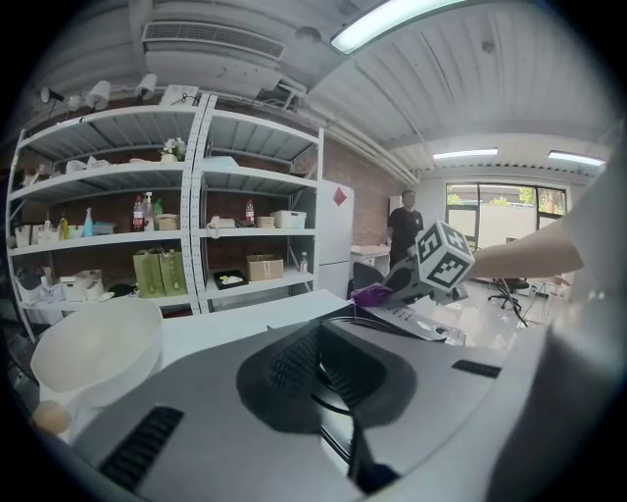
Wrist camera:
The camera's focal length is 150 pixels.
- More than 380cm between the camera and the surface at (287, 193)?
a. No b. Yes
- a
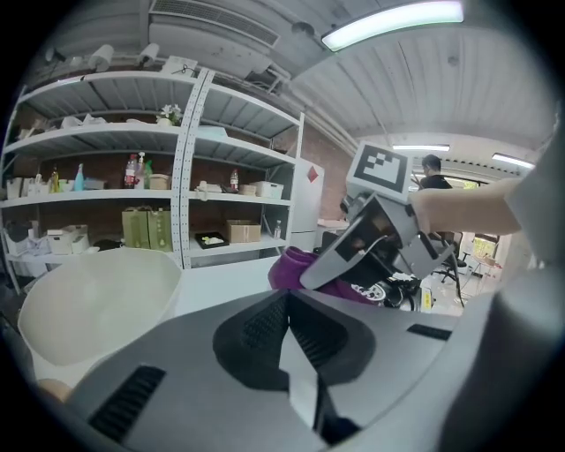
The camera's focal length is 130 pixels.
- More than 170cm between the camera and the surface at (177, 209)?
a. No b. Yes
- a
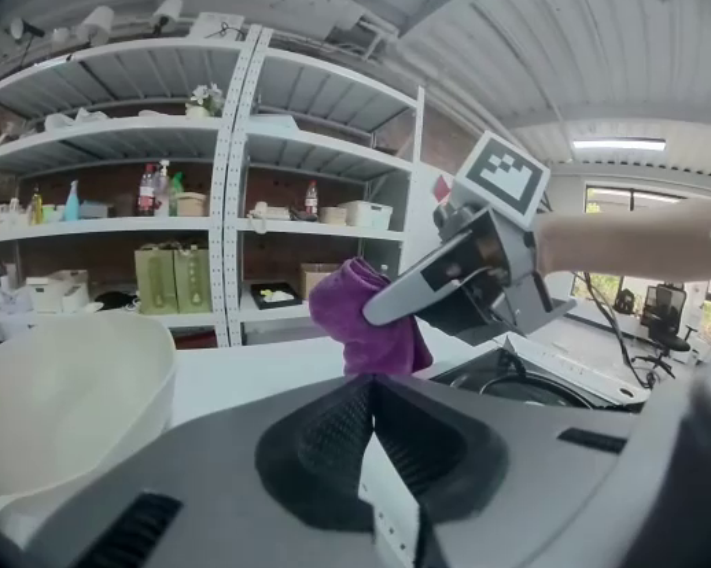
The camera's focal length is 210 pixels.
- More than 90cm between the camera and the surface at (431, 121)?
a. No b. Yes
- b
